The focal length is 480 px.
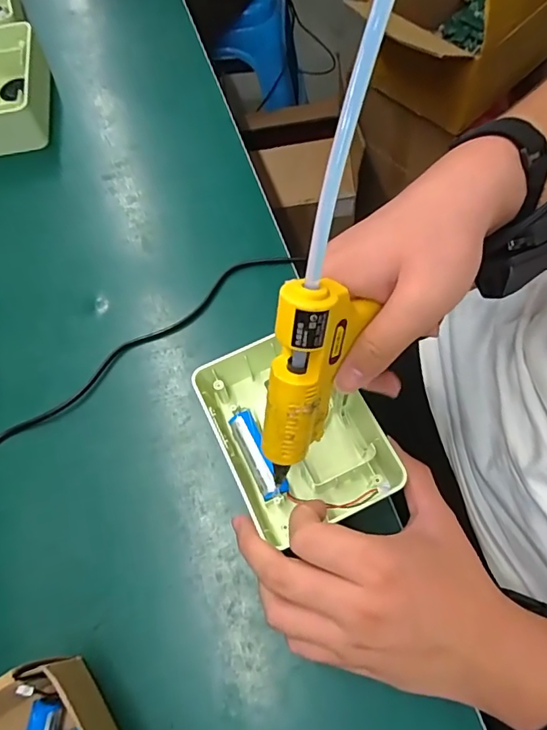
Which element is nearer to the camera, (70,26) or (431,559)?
(431,559)

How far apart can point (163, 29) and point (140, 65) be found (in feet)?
0.225

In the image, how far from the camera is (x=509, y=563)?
0.382 meters

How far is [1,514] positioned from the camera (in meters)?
0.364

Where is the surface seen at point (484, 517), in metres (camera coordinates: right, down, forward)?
(0.180, 0.132, 0.403)

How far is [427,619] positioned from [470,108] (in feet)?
3.103

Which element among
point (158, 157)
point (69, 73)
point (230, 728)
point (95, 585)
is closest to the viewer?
point (230, 728)

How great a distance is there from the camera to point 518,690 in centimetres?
26.2

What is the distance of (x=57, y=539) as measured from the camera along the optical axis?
354 mm

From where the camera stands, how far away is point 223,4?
1020mm

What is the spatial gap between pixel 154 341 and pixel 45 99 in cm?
35.2

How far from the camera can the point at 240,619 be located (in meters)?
0.325

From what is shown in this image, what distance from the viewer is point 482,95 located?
0.908 m

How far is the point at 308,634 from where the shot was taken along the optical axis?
27.8 cm

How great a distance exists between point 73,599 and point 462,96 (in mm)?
962

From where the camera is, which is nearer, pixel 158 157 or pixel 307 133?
pixel 158 157

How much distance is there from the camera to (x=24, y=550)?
1.155 ft

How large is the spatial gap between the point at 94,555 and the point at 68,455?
80 mm

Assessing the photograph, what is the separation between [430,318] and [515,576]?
0.826 ft

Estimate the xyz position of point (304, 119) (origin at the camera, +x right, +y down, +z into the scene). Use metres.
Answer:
(0.072, -0.550, 1.108)

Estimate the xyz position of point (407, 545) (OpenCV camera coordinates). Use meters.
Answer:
(0.080, 0.108, 0.281)

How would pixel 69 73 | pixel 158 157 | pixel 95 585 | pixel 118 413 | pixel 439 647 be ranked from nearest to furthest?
1. pixel 439 647
2. pixel 95 585
3. pixel 118 413
4. pixel 158 157
5. pixel 69 73
